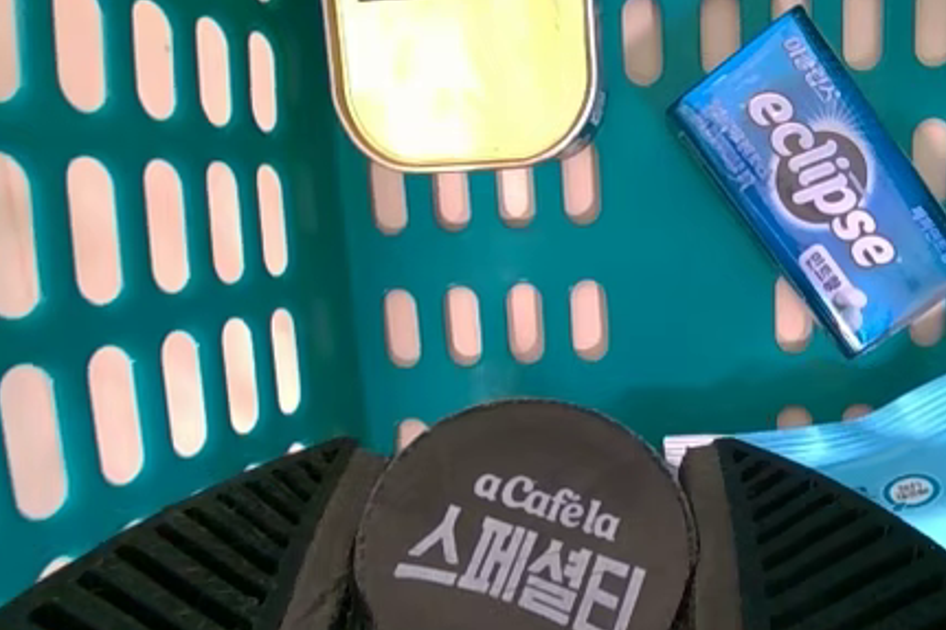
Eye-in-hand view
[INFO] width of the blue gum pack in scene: 38 millimeters
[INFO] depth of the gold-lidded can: 174 millimeters
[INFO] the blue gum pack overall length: 76 millimeters
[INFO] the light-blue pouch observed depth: 212 millimeters
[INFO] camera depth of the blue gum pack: 201 millimeters
